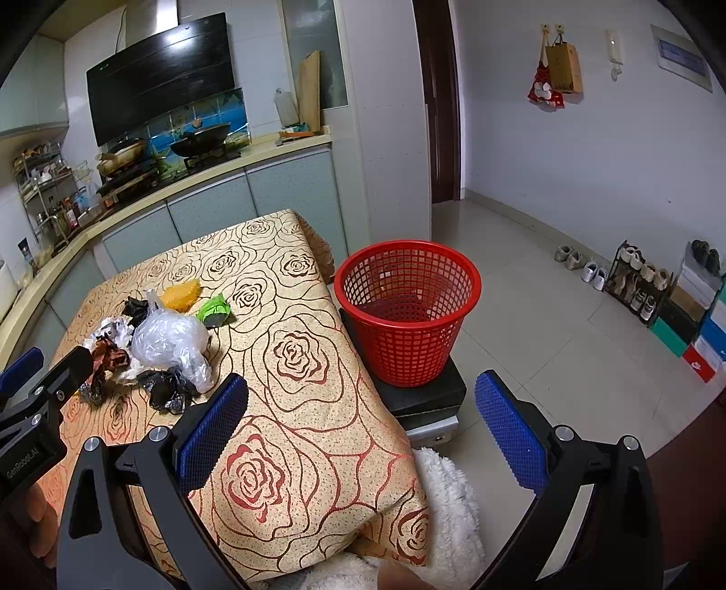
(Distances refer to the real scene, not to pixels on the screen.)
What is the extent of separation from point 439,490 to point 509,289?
1.323 metres

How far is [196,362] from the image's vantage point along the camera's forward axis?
0.247 m

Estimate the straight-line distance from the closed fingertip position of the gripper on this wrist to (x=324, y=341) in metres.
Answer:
0.179

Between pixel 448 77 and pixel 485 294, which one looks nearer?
pixel 485 294

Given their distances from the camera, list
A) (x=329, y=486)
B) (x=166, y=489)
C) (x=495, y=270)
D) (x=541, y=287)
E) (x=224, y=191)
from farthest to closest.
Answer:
(x=495, y=270) → (x=541, y=287) → (x=224, y=191) → (x=329, y=486) → (x=166, y=489)

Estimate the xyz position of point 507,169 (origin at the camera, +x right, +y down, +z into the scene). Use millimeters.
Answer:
(1138, -993, 1782)

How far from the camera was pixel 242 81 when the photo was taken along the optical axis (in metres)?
1.113

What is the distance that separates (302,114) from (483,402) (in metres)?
1.410

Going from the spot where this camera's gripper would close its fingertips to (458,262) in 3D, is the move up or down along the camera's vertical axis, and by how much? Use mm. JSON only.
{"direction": "up", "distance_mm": 92}

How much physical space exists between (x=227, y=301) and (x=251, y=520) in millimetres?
307

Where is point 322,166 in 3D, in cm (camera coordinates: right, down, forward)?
(-16.7, -58.1, 112.7)

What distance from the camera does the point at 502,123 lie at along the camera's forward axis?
1592mm

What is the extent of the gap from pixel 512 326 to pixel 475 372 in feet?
1.064

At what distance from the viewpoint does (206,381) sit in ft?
0.811

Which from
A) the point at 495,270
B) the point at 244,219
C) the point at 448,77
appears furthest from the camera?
the point at 448,77

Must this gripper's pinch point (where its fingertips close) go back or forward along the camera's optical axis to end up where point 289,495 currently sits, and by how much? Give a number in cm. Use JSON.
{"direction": "forward", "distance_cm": 4.6}

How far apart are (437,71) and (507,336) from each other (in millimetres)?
1980

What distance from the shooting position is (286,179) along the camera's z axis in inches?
42.89

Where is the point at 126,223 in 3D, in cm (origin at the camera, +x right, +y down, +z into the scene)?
(-98.1, -31.5, 82.9)

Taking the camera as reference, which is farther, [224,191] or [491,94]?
[491,94]

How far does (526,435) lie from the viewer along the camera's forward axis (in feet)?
0.218

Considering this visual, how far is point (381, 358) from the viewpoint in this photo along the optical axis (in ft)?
1.304

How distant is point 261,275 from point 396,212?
81.7 cm

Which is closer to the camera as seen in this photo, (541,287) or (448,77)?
(541,287)

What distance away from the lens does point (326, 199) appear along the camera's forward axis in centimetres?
122.8

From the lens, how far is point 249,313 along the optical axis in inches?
14.06

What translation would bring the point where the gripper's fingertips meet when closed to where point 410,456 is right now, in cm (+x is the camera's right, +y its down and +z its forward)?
(4.0, 9.3, 7.1)
